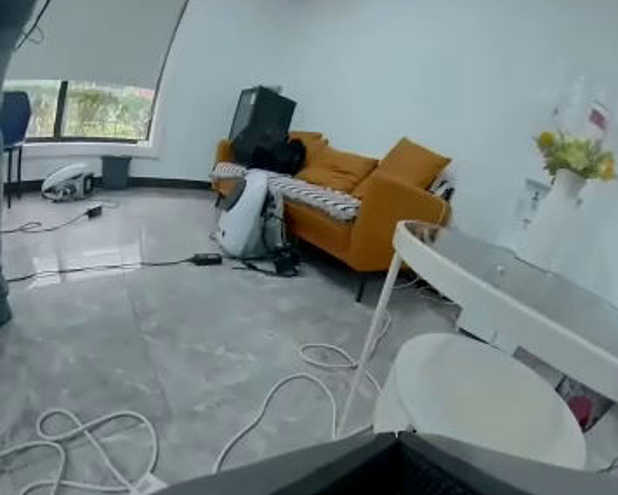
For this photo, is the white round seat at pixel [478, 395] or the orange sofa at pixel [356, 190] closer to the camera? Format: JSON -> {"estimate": "white round seat"}
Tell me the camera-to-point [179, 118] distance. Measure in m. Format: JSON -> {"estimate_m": 2.58}
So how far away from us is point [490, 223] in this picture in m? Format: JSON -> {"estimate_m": 1.17}
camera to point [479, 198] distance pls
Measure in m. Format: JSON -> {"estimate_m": 1.22}
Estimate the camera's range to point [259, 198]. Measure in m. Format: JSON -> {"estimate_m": 1.26}
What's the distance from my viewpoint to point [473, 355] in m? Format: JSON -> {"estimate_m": 0.51}
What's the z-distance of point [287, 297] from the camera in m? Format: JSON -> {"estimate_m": 1.04}
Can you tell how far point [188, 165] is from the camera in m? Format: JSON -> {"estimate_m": 2.78}
